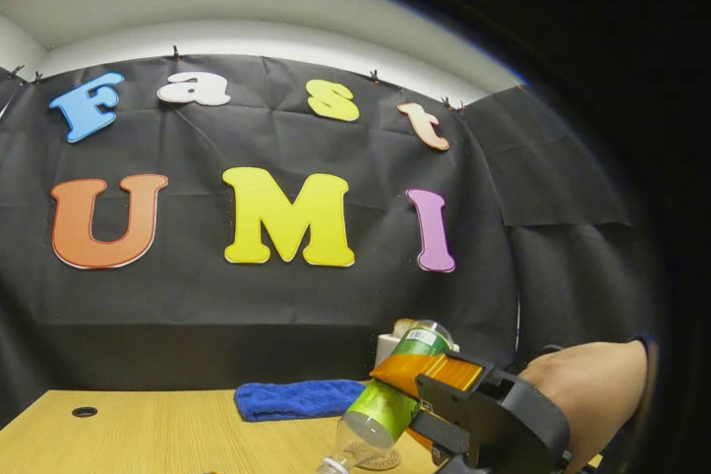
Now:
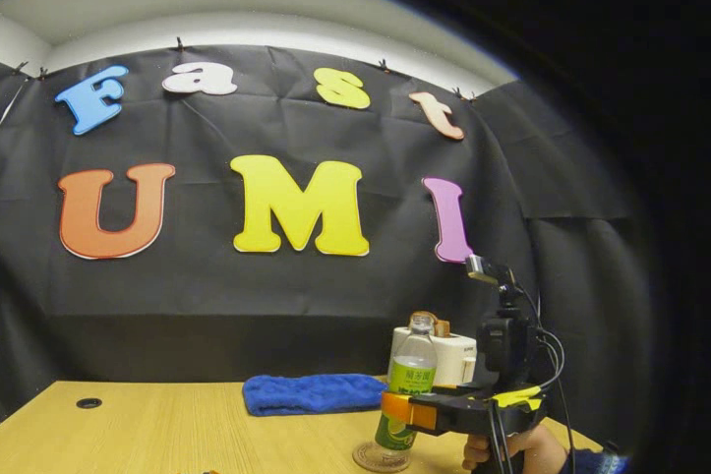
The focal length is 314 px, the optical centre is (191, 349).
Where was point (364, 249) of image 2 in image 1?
[350, 260]
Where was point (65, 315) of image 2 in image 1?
[57, 323]
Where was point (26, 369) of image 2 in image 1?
[17, 378]
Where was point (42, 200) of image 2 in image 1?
[35, 207]
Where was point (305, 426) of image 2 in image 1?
[297, 430]
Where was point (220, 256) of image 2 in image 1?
[211, 266]
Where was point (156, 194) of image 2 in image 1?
[149, 204]
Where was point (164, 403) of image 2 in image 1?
[159, 411]
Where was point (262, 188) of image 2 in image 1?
[252, 200]
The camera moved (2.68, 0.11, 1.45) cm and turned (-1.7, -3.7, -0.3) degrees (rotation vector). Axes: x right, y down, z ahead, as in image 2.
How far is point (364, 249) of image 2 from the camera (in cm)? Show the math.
Match in image 1: (350, 260)
Lens distortion: too large to triangulate
Depth by eye: about 62.7 cm
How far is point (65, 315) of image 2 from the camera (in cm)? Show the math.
Match in image 1: (57, 323)
Lens distortion: too large to triangulate
Depth by eye: about 70.3 cm
